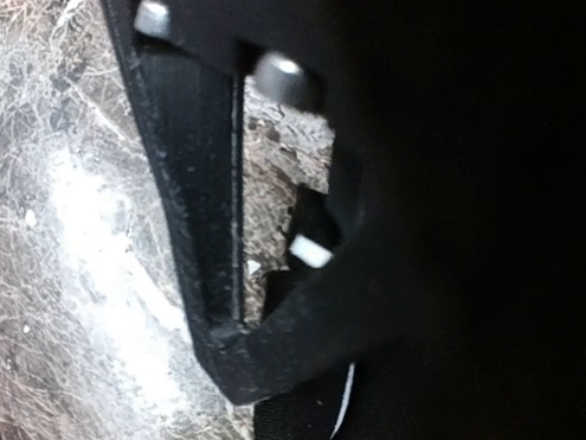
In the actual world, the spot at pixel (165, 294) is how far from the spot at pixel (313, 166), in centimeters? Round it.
about 5 cm
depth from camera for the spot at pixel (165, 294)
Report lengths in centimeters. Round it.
about 10 cm
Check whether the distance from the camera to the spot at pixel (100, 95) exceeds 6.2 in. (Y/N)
N
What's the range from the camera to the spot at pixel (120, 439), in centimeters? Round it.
about 9 cm
